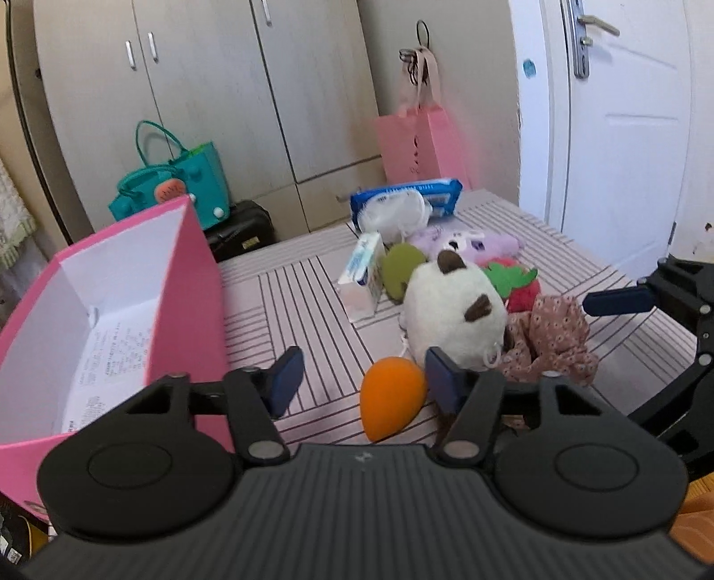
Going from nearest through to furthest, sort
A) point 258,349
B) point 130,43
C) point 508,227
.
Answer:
point 258,349 → point 508,227 → point 130,43

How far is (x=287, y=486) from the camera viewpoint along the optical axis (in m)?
0.05

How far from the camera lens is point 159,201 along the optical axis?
712 mm

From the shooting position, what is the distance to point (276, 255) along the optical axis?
403mm

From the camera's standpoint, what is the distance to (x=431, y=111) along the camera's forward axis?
0.70m

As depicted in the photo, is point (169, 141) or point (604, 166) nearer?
point (604, 166)

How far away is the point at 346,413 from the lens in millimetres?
213

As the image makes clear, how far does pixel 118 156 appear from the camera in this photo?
768 millimetres

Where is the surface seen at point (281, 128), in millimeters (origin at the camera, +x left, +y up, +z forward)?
(253, 471, 974)

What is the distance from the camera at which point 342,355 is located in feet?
0.85

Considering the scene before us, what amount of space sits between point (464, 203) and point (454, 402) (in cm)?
39.3

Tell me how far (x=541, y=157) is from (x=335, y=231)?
47.5 cm

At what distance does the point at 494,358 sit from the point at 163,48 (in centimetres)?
109.2

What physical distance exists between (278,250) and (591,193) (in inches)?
29.62

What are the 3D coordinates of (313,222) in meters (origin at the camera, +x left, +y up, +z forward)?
(0.170, 0.192, 1.193)

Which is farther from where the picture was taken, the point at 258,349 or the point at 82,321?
the point at 82,321

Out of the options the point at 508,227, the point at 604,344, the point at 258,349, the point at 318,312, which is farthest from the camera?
the point at 508,227

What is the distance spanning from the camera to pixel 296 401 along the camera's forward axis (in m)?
0.23

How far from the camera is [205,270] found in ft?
0.98

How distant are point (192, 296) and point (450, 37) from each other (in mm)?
757

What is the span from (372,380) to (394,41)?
1.01 m

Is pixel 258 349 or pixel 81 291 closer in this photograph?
pixel 258 349

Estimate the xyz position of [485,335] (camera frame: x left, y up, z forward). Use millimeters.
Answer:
(-75, -36, 189)
